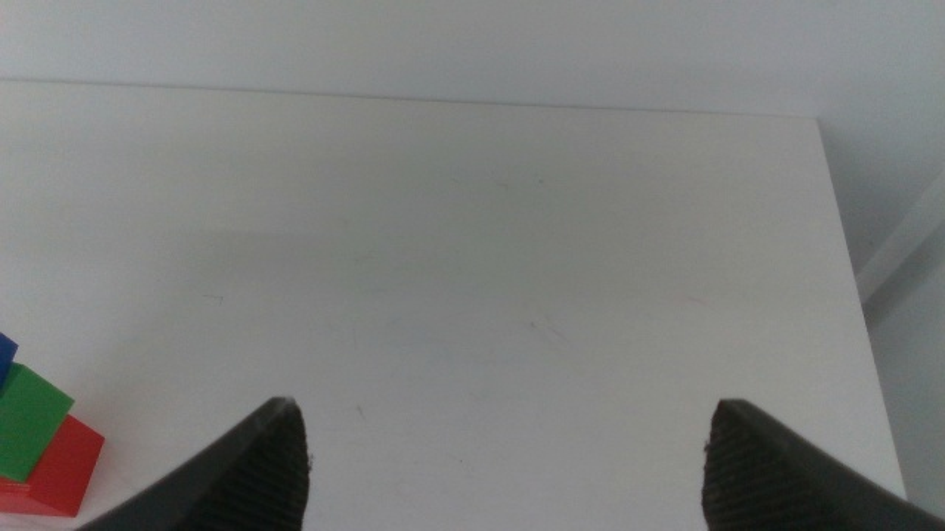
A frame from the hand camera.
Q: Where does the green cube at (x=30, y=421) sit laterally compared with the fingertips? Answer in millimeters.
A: 239 millimeters left, more or less.
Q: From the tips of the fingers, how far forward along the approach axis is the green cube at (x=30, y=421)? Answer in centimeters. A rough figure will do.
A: 20 centimeters along the approach axis.
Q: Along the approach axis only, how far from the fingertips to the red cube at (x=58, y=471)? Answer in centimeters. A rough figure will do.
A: About 22 centimeters.
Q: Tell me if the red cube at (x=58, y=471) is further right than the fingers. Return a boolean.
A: false
